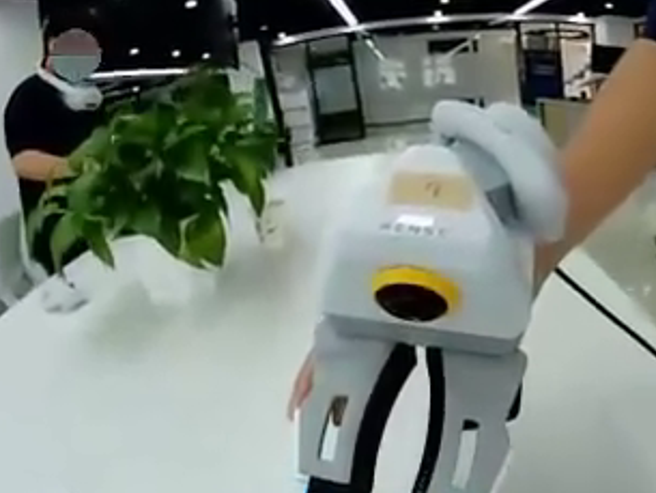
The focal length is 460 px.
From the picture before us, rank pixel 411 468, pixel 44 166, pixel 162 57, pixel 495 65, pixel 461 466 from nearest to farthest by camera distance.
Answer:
1. pixel 461 466
2. pixel 411 468
3. pixel 44 166
4. pixel 162 57
5. pixel 495 65

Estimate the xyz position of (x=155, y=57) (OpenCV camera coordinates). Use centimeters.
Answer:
(-208.1, -236.2, 492.0)

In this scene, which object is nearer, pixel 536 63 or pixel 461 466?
pixel 461 466

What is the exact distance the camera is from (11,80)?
2.542 m

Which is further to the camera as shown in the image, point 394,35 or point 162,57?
point 394,35

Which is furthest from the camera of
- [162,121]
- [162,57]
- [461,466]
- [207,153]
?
[162,57]

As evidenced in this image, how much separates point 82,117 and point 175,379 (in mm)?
1179

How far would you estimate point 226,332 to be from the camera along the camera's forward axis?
0.561 m

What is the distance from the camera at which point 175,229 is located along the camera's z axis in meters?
0.578

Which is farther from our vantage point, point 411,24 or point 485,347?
point 411,24

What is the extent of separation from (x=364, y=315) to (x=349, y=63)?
20.929ft

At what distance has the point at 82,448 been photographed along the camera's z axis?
1.238 feet

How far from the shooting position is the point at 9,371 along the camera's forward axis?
57.4 centimetres

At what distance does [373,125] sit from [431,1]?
1968 millimetres

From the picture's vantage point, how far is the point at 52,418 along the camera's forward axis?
43.5cm

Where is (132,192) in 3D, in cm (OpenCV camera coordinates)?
(-25.7, -7.9, 56.1)

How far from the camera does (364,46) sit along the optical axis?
5902 millimetres

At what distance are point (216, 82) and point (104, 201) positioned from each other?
24.3 cm

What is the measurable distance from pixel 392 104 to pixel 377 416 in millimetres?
6276

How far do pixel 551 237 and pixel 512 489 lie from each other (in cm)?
20.2

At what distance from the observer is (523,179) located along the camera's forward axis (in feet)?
0.471

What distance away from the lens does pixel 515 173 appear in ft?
0.476

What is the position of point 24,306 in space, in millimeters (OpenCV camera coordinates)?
(-701, 104, 872)
